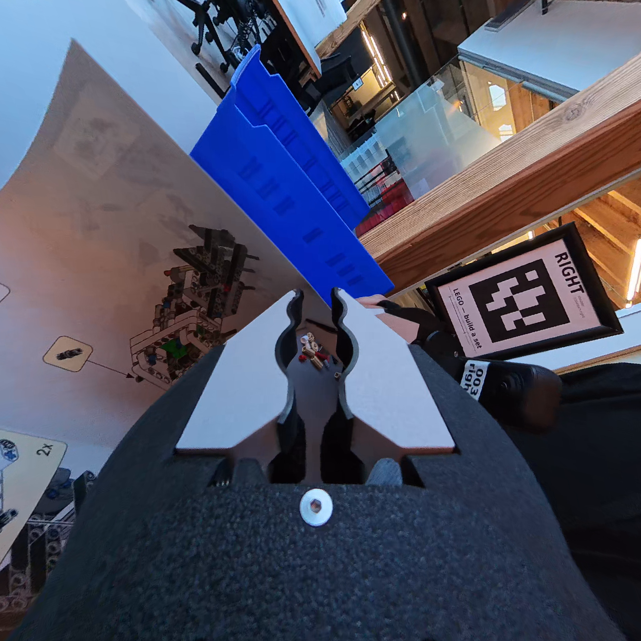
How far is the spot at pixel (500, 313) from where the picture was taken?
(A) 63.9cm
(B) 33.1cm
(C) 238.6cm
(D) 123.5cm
(A)
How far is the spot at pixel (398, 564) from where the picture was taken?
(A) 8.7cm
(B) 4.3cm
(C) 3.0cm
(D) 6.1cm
(B)
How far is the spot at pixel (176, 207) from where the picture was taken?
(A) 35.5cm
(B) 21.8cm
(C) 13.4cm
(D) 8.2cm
(C)
